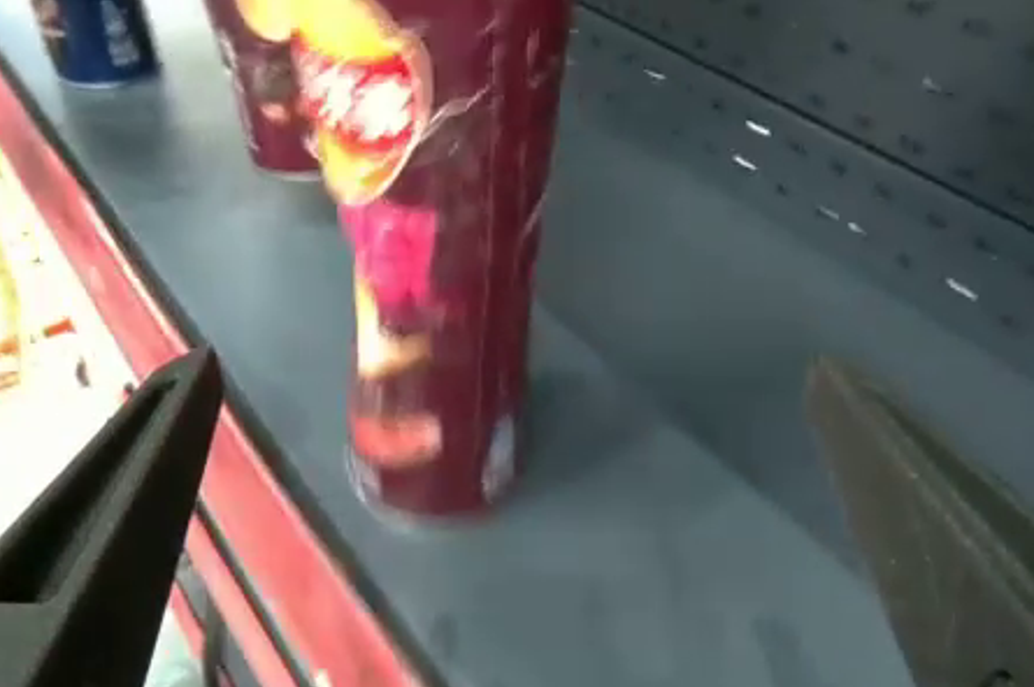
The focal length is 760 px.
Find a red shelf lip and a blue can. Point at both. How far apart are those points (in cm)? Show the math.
Red shelf lip: pixel (365, 681), depth ≈ 26.0 cm
Blue can: pixel (112, 47), depth ≈ 48.2 cm
Offset across the image ≈ 37.3 cm
Depth offset = 48.2 − 26.0 = 22.2 cm
Straight-line distance = √(offset across the image² + depth offset²) = √(37.3² + 22.2²) = 43.4 cm
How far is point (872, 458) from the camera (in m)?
0.10
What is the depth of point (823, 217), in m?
0.40
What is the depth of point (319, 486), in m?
0.29
